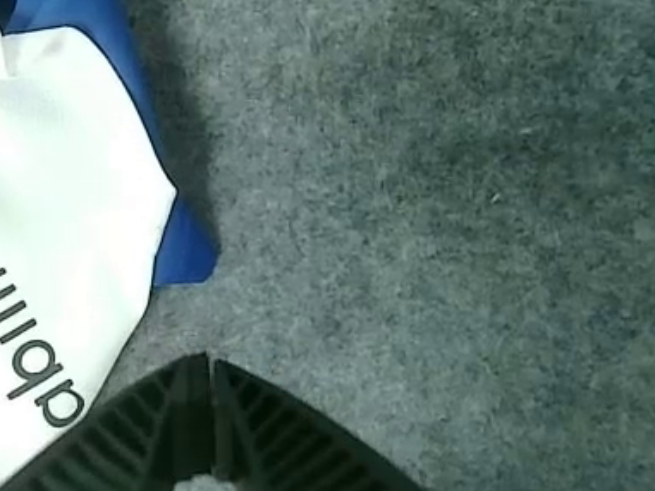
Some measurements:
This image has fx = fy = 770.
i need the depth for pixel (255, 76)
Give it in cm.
25.8 cm.
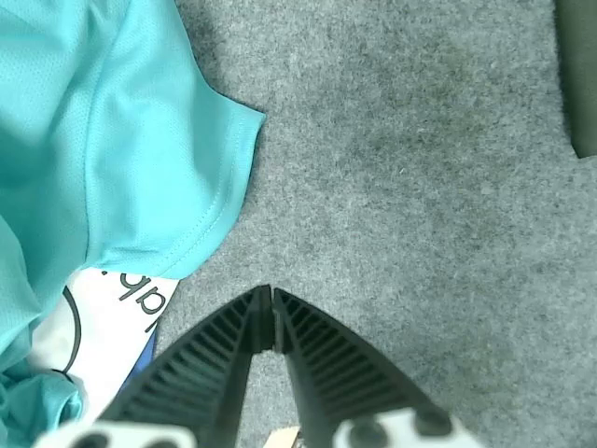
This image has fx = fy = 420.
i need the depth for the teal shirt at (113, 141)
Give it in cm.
18.4 cm.
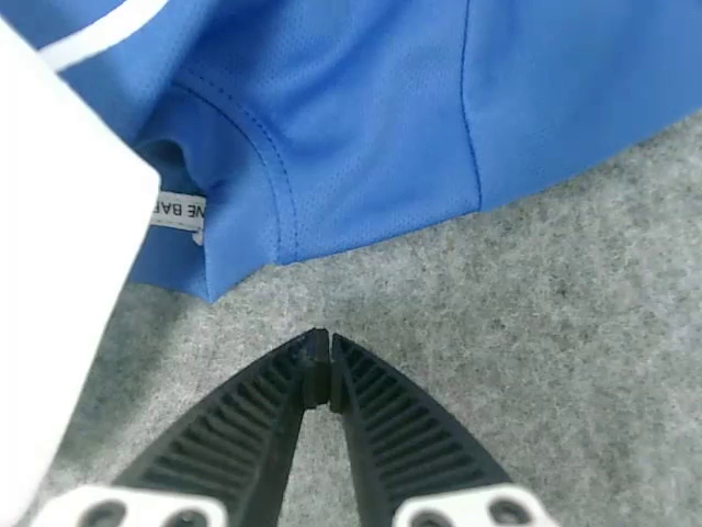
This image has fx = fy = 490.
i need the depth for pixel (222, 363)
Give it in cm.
13.8 cm.
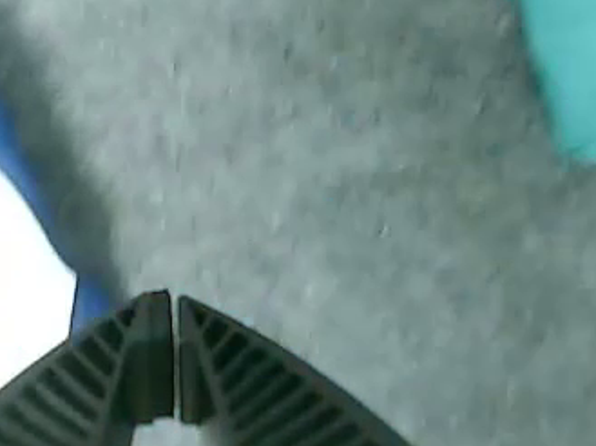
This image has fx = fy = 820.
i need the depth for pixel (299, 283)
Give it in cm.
28.0 cm.
